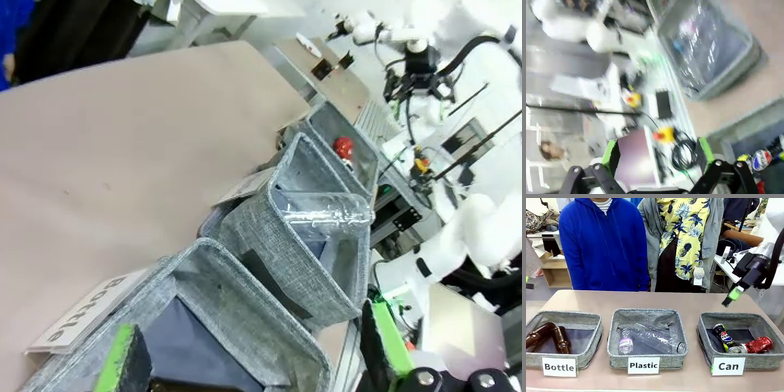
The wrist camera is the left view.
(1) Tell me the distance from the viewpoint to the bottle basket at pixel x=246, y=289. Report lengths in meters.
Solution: 0.434 m.
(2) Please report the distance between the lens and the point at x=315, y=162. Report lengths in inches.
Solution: 28.1 in.
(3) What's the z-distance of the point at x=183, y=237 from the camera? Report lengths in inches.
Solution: 19.7 in.
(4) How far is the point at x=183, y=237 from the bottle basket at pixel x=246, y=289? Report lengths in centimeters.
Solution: 11.8 cm.
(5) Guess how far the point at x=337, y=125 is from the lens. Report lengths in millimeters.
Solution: 1049 mm.
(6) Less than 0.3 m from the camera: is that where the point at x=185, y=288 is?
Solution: Nope.
